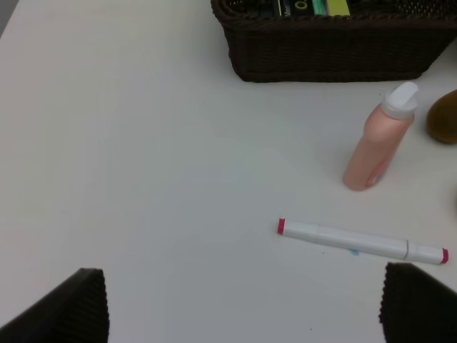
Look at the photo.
Q: State whether the white pink-tipped marker appears left or right of the gripper.
A: right
Q: Fingertips: closer than 0.21 meters to the bottle?
A: no
Q: After going 0.4 meters forward, am I still short of the white pink-tipped marker?
A: no
